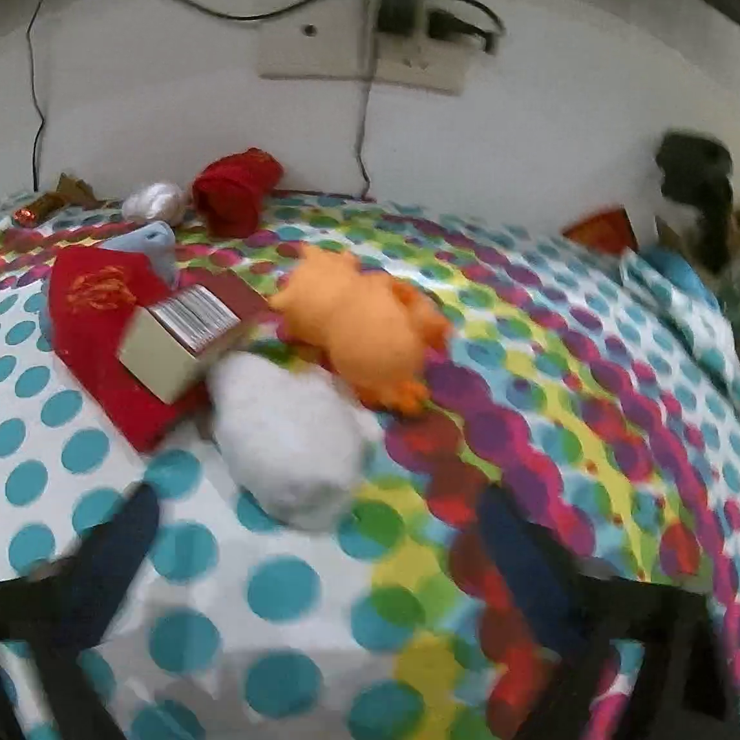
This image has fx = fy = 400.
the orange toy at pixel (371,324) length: 7.1 centimetres.
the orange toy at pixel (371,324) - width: 4.6 centimetres.
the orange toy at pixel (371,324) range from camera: 15.4 centimetres.
